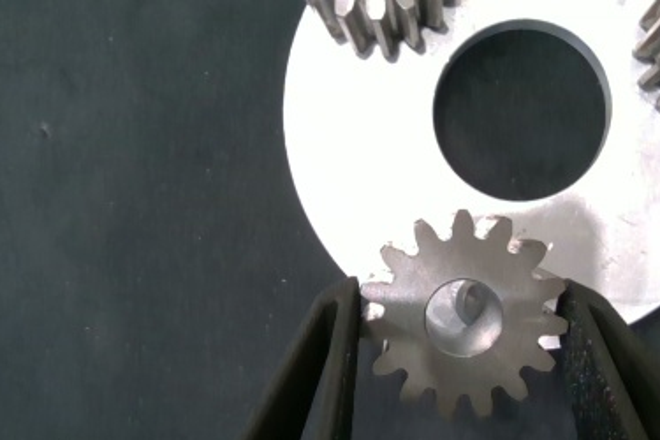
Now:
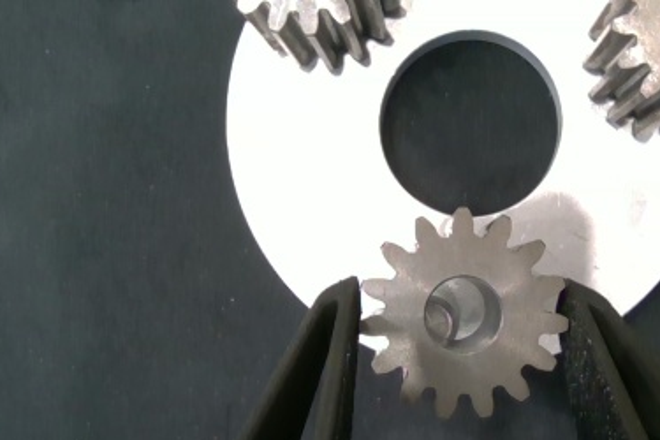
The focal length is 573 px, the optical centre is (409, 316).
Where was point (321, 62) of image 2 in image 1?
[378, 49]
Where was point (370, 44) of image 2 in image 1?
[425, 32]
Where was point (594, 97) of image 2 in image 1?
[643, 85]
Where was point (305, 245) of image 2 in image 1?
[358, 227]
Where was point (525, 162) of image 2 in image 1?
[573, 149]
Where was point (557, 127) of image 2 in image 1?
[605, 115]
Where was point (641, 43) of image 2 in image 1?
out of view
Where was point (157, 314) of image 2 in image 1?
[211, 294]
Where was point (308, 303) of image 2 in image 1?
hidden
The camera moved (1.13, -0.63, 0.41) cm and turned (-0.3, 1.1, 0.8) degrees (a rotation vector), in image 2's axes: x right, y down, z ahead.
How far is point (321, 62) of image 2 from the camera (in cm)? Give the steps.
In image 1: (378, 49)
Lens distortion: small
With the camera's turn undone = (378, 49) rotated by (0.3, -1.1, -0.8) degrees = (363, 46)
Shift in x = 363 − 321 = 42 px
Pixels from centre = 363 − 409 = -46 px
Depth = (focal length × move right − pixels from centre × move ahead) / shift = (573 × 1.13 − (-46) × 0.41) / 42 = (647.49 − (-18.86)) / 42 = 666.35 / 42 = 15.9 cm
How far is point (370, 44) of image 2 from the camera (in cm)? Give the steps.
In image 1: (425, 32)
Lens distortion: small
With the camera's turn undone = (425, 32) rotated by (0.3, -1.1, -0.8) degrees = (410, 28)
Shift in x = 410 − 370 = 40 px
Pixels from centre = 410 − 409 = 1 px
Depth = (focal length × move right − pixels from centre × move ahead) / shift = (573 × 1.13 − 1 × 0.41) / 40 = (647.49 − 0.41) / 40 = 647.08 / 40 = 16.2 cm
